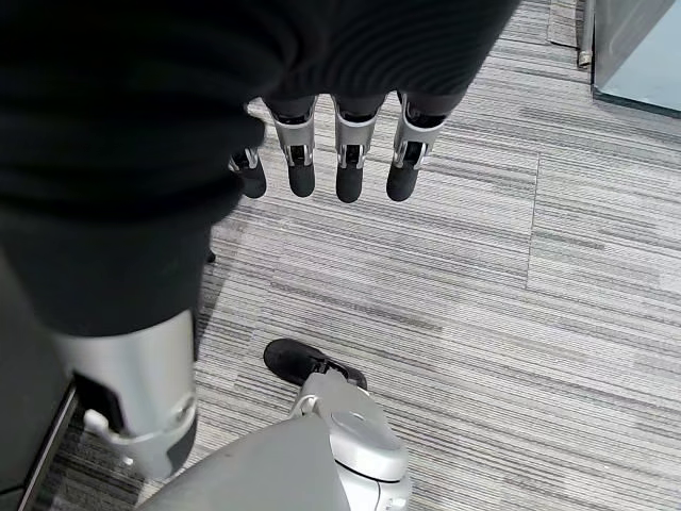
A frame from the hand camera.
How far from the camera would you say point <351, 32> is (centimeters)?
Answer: 6.2 centimeters.
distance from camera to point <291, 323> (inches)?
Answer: 23.5 inches.
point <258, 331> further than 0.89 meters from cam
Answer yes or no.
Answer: No.
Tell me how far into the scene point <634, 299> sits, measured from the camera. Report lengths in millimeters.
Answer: 591 millimeters.
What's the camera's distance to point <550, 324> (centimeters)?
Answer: 58.4 centimeters.
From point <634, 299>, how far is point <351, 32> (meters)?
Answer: 0.759 meters.
